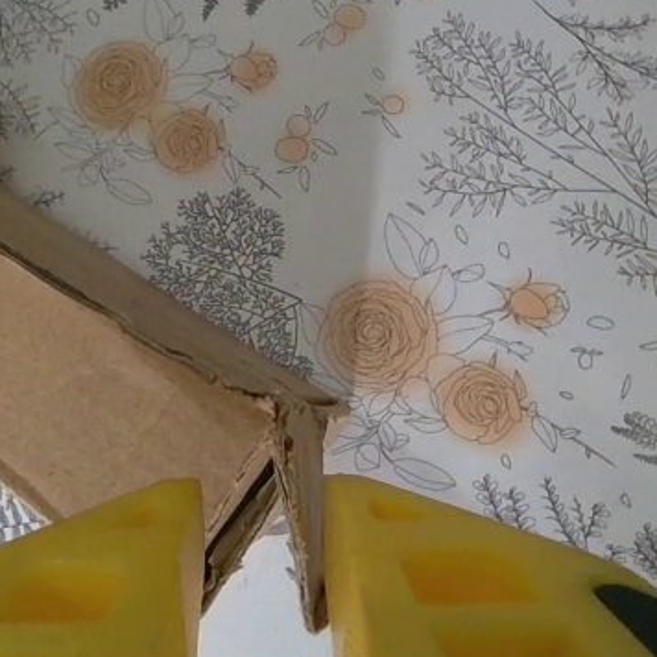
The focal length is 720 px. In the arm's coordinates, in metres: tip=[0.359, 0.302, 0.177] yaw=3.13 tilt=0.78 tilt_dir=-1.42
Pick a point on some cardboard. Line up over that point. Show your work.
Cardboard: pixel (91, 390)
Where the gripper would land: (336, 491)
Error right in the picture ≈ -0.028 m
Error up in the picture ≈ 0.018 m
Picture right, in the arm's axes = (cos(yaw), sin(yaw)) = (cos(3.13), sin(3.13)) = (-1.000, 0.012)
Picture up, in the arm's axes = (-sin(yaw), cos(yaw)) = (-0.012, -1.000)
Move = error right × picture right + error up × picture up = -0.028 × (-1.000, 0.012) + 0.018 × (-0.012, -1.000) = (0.028, -0.018) m
Goal = tip + move = (0.359, 0.302) + (0.028, -0.018) = (0.387, 0.284) m
Length of the move = √(0.028² + (-0.018)²) = 0.033 m
Already lined up (within 0.02 m)? 0.033 ≥ 0.02, so no
